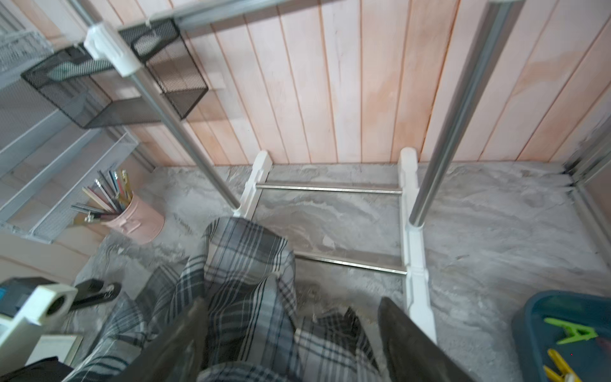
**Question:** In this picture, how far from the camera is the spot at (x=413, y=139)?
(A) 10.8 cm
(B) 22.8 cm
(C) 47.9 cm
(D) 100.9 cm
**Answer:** C

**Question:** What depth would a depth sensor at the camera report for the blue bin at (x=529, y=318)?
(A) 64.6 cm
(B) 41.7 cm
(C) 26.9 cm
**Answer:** C

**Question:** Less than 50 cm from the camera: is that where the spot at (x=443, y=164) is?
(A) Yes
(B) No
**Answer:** A

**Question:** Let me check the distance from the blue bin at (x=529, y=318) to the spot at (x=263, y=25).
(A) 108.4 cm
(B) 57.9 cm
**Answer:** B

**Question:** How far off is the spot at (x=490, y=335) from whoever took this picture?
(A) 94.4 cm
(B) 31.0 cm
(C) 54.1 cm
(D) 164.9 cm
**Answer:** B

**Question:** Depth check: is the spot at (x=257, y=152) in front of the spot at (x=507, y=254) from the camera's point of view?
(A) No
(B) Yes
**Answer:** A

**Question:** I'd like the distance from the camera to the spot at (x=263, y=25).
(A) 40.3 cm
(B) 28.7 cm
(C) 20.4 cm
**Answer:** A

